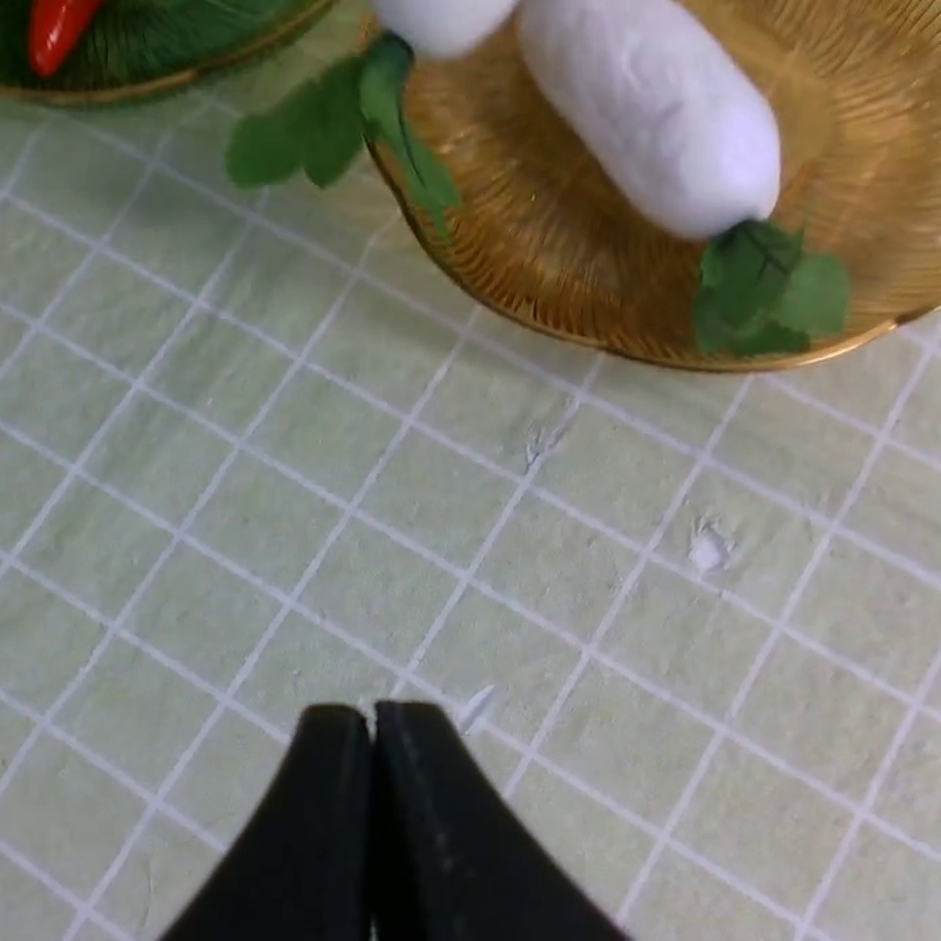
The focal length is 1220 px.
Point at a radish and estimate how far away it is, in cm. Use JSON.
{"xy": [432, 11], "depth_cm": 42.9}
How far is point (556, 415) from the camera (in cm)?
44.3
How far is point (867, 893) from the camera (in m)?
0.383
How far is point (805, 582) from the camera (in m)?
0.415
